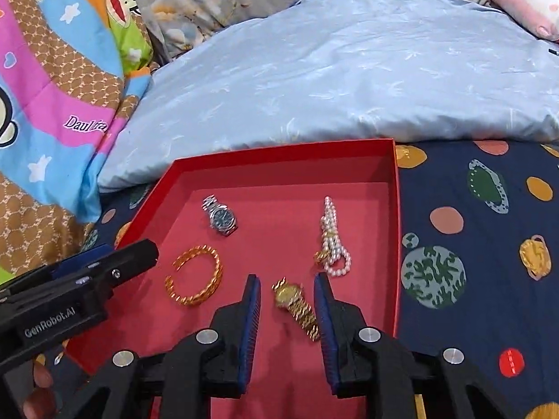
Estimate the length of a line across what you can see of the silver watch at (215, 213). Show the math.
Actual size ≈ 4.3 cm
Edge pixels: (203, 200), (233, 231)
Apparent size = √((233 - 203)² + (231 - 200)²) = 43 px
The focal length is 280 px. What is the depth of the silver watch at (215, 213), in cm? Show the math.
Distance from the camera = focal length · actual size / apparent size = 280 · 4.3 / 43 = 28.0 cm
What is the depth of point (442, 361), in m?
0.062
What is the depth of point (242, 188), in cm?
30.2
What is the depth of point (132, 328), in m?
0.218
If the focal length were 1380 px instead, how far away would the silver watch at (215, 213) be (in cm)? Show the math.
Distance from the camera = focal length · actual size / apparent size = 1380 · 4.3 / 43 = 138.0 cm
